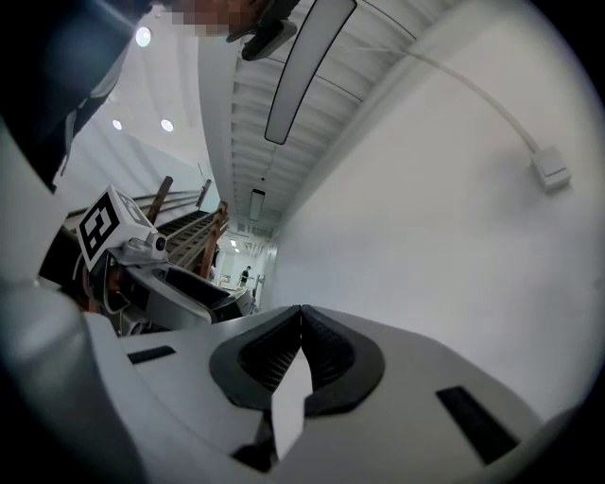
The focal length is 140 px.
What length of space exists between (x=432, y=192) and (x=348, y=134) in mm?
988

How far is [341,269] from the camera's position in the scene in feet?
2.548

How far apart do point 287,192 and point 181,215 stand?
129.16 inches

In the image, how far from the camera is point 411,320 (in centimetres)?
35.0

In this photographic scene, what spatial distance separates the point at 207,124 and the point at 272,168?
1.021 m

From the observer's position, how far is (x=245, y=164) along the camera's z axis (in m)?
1.873

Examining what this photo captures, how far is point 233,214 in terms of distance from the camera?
3.361 m

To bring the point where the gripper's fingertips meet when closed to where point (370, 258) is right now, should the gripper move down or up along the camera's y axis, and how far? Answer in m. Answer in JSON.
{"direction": "down", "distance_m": 0.035}

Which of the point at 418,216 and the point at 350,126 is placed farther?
the point at 350,126

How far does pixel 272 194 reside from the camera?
2.561 meters

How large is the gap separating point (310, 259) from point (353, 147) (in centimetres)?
94.5

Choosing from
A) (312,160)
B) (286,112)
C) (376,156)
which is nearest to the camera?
(376,156)

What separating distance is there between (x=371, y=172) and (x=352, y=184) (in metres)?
0.168

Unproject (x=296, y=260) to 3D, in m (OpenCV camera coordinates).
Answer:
(-0.065, 0.238, 1.562)

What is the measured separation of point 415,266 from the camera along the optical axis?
0.393 metres

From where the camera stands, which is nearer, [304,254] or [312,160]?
[304,254]

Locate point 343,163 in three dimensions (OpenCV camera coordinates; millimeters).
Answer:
(321, -589, 1018)

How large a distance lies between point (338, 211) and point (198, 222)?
5.553 feet

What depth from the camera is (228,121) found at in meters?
1.146

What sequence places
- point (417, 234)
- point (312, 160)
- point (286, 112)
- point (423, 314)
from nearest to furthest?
point (423, 314)
point (417, 234)
point (286, 112)
point (312, 160)

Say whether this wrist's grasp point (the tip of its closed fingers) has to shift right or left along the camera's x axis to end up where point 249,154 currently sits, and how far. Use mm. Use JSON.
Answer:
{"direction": "left", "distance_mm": 696}

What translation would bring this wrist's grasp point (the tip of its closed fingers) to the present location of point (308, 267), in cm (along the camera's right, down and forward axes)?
(6.1, 19.0, 111.1)

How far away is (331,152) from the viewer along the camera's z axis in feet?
4.322

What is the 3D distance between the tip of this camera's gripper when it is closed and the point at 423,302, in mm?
457

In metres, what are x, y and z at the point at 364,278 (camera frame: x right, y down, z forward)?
(0.278, 0.177, 0.601)

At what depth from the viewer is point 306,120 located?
46.12 inches
